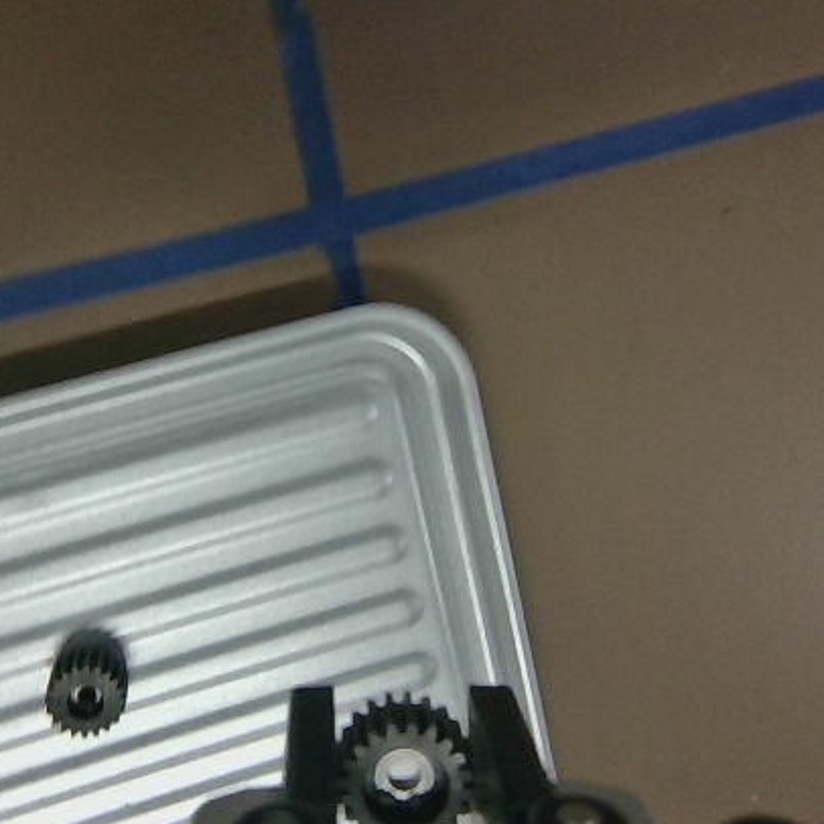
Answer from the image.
**Question:** For grasp planning: is the width of the small black bearing gear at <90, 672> more than 43 millimeters? Reply YES or NO.
**Answer:** NO

**Question:** The small black bearing gear at <90, 672> needs to end up where the ribbed metal tray at <266, 504> is; how far left/right, up/down and forward/back should it go by the camera's axes? No need to be exact.
**Answer:** right by 47 millimeters / up by 44 millimeters / forward by 10 millimeters

